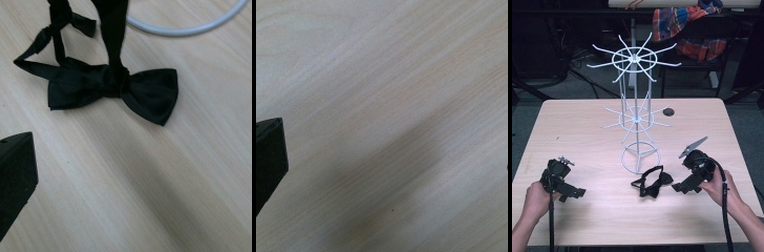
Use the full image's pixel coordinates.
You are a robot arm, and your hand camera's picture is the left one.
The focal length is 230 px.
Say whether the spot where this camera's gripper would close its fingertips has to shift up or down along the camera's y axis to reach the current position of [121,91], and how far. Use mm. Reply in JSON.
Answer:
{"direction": "up", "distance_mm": 35}

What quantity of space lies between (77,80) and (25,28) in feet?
0.265

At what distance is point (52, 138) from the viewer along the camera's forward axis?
0.183 metres

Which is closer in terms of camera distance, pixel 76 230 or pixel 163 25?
pixel 76 230

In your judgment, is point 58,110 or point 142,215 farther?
point 58,110

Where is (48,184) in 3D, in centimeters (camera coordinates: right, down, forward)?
(-6.0, 4.5, 17.6)

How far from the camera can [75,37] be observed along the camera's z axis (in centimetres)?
19.9

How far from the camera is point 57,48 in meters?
0.190

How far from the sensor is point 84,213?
6.69 inches

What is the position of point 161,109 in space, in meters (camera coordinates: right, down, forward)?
(0.026, -0.012, 0.171)

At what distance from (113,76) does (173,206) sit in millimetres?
104

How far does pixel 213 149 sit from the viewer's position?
0.555 feet

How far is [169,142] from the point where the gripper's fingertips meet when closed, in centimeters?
6.6

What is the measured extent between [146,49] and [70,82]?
6.8 centimetres

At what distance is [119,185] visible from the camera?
171 millimetres

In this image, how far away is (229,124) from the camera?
0.563ft

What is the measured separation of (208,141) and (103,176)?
8.4 cm

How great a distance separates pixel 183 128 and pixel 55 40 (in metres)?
0.127

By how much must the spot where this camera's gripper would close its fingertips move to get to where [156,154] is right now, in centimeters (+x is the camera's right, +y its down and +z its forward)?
(1.4, 1.3, 6.0)

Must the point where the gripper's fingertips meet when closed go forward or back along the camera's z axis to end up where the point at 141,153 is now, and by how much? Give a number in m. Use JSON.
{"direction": "forward", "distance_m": 0.062}

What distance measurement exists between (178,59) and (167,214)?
4.76 inches

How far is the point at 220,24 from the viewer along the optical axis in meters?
0.185

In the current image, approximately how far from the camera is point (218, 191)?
163 mm

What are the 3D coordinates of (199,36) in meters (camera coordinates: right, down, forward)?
(0.061, -0.074, 0.187)
